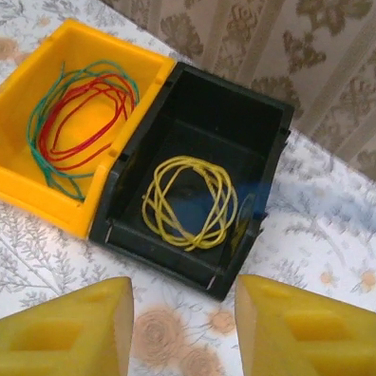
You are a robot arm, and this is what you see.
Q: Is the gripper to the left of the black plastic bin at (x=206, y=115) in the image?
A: yes
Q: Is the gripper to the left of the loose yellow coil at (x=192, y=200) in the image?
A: yes
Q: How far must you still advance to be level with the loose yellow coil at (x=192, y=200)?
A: About 239 mm, forward only.
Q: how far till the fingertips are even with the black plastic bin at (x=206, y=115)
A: About 302 mm.
